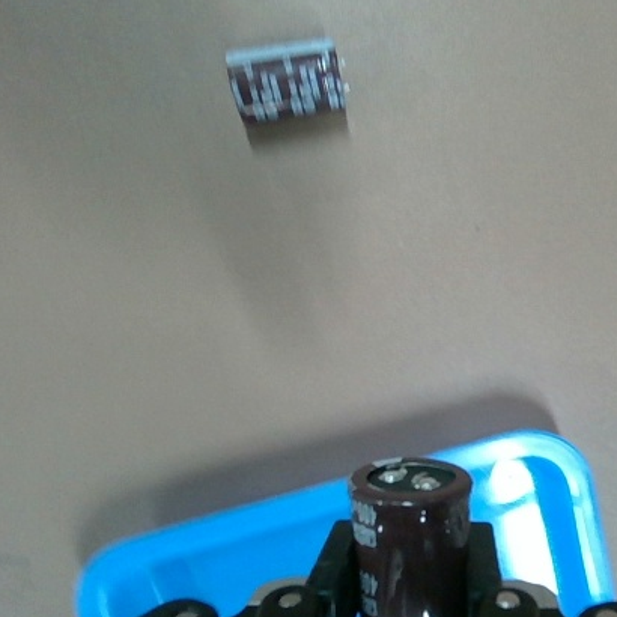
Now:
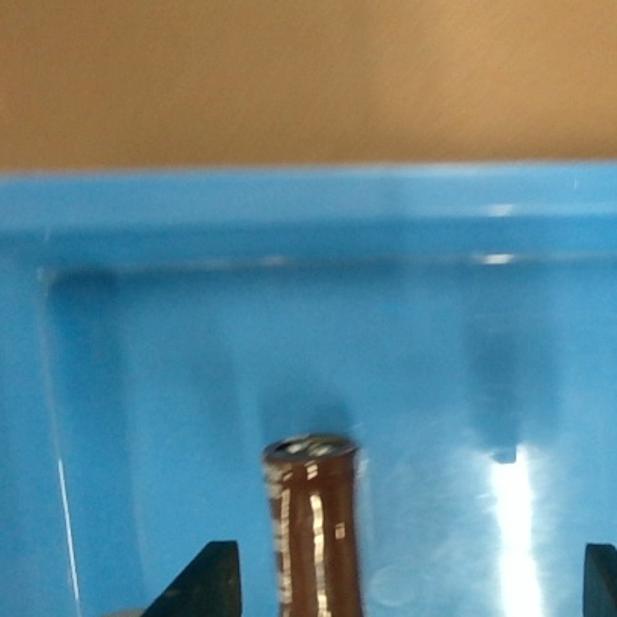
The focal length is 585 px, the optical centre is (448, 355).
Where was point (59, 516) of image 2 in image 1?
out of view
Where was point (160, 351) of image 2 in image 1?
[224, 582]
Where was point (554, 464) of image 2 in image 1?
hidden
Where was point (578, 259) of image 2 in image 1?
hidden
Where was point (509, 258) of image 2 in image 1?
hidden
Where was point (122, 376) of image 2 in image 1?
[206, 601]
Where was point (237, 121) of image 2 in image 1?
[234, 448]
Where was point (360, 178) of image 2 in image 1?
[318, 496]
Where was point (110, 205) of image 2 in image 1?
[187, 544]
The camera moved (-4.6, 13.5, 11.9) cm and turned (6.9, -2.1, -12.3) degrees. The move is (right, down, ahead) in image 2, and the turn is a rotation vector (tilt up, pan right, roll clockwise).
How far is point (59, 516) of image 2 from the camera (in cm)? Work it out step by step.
In image 1: out of view, so can't triangulate
Depth ≈ 18.8 cm
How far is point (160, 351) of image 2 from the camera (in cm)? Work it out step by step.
In image 1: (224, 582)
Lens distortion: small
Corrected for the turn = (224, 582) rotated by (-6.9, 2.1, 12.3) degrees = (185, 609)
Disparity in y = 609 - 351 = 258 px
Pixels from centre = 609 - 355 = 254 px
Depth = (focal length * move down - pixels from centre * move ahead) / disparity = (585 * 13.5 - 254 * 11.9) / 258 = (7897.5 - 3022.6) / 258 = 4874.9 / 258 = 18.9 cm
